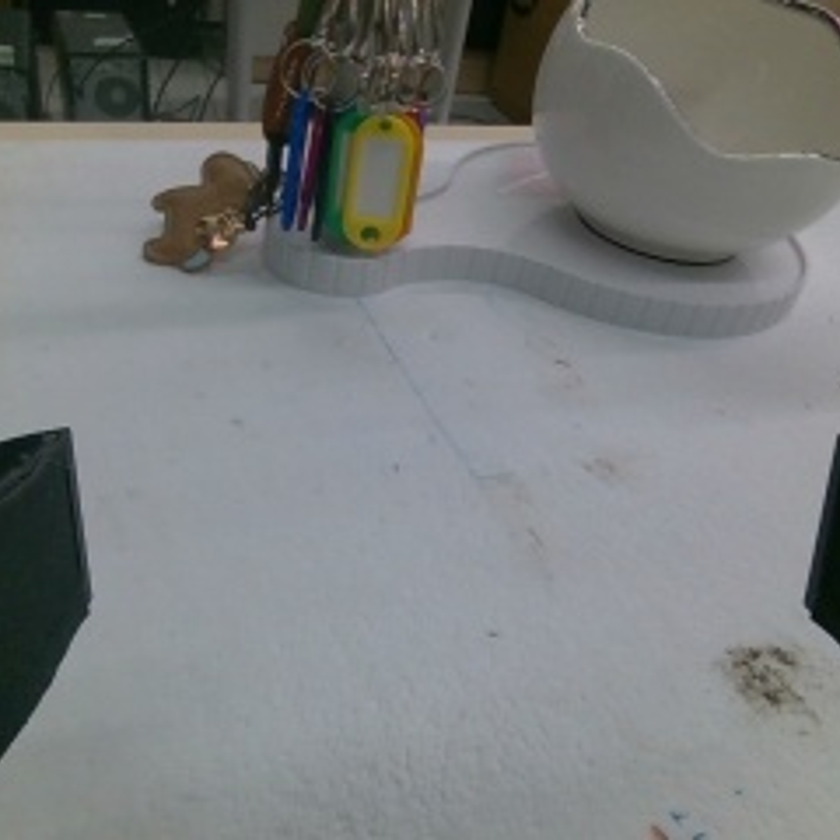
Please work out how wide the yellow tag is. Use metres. Around 0.024 m, I'd say.
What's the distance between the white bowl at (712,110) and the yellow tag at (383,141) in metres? ~0.194 m
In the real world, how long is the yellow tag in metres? 0.046 m.
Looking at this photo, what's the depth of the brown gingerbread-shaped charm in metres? The brown gingerbread-shaped charm sits about 0.296 m away.
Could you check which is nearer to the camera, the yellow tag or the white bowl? Closer: the yellow tag
